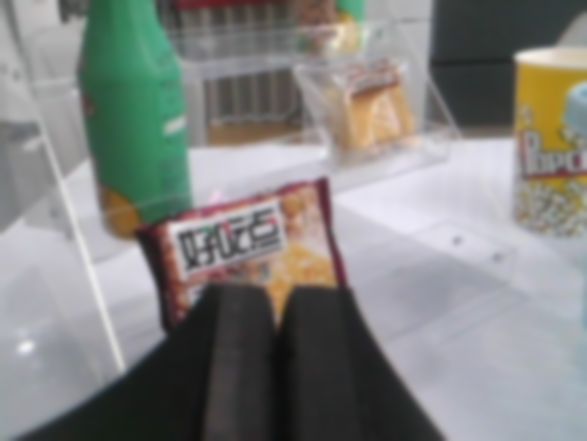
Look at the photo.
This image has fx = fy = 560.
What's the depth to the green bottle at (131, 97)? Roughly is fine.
0.34 metres.
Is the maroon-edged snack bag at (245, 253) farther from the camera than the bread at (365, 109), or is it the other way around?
The bread.
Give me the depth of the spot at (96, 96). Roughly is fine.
0.35 metres.
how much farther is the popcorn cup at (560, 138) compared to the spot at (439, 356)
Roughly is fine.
0.12 metres.
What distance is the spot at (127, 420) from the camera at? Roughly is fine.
0.07 metres.
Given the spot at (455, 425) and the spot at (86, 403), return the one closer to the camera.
The spot at (86, 403).
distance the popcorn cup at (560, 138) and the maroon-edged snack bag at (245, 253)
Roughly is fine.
0.35 metres.
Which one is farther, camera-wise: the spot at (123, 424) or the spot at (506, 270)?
The spot at (506, 270).
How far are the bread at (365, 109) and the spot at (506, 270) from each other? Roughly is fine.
0.20 metres.
